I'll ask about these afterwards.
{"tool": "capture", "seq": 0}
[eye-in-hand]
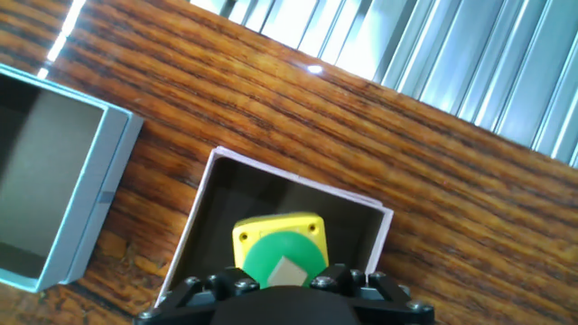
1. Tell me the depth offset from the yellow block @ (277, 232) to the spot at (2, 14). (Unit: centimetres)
9.6
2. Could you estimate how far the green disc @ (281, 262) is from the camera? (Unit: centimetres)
26.6
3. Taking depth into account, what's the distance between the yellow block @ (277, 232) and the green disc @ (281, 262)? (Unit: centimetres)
2.5
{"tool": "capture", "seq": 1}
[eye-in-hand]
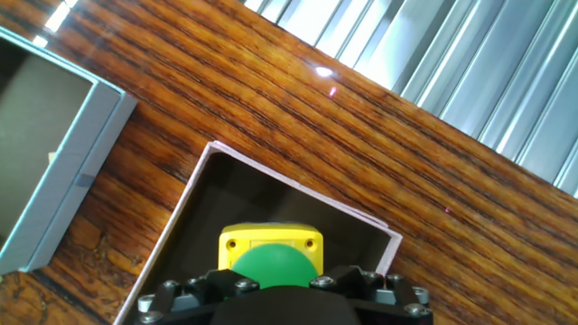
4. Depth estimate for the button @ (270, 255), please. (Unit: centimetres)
23.1
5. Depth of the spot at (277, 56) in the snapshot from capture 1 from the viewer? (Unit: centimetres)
35.1
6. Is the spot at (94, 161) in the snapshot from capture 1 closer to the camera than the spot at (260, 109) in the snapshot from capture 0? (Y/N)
Y
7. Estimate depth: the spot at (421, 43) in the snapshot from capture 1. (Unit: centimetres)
36.0
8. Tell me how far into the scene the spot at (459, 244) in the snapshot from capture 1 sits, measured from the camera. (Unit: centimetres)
34.4
